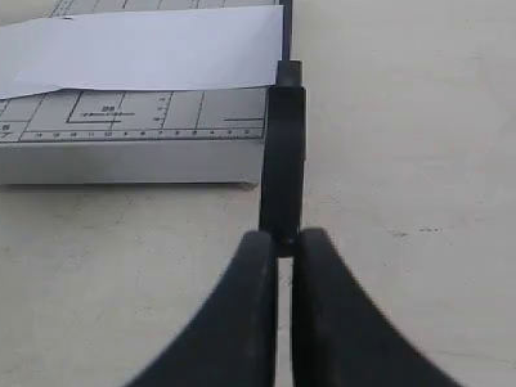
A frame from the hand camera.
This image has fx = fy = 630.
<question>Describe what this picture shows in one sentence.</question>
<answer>A dark gripper reaches toward the black handle of a paper trimmer, which has a white sheet lying on its marked grey board, on a pale tabletop.</answer>
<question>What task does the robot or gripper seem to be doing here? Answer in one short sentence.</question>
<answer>It seems to be using a paper trimmer to cut a sheet of paper.</answer>
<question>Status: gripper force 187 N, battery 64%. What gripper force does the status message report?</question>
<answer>187 N</answer>
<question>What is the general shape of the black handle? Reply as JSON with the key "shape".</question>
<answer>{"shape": "long and narrow"}</answer>
<question>What is the lateral distance, with direction, from the gripper tips to the paper located at x=110, y=53 in m? Tell me briefly.</question>
<answer>Best guess: 0.119 m left.</answer>
